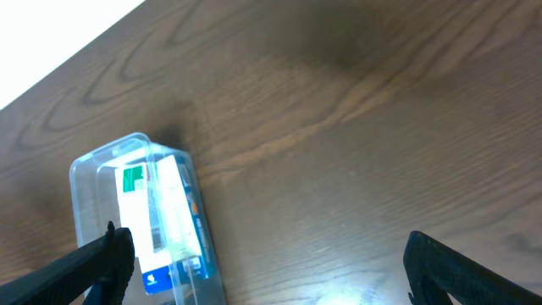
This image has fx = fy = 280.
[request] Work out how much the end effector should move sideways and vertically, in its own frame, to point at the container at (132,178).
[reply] Shift 18.5 centimeters to the left and 11.5 centimeters down.
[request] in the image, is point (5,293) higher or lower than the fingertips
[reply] Point (5,293) is lower in the image.
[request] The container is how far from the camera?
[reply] It's about 36.8 centimeters away.
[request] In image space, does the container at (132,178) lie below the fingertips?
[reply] No.
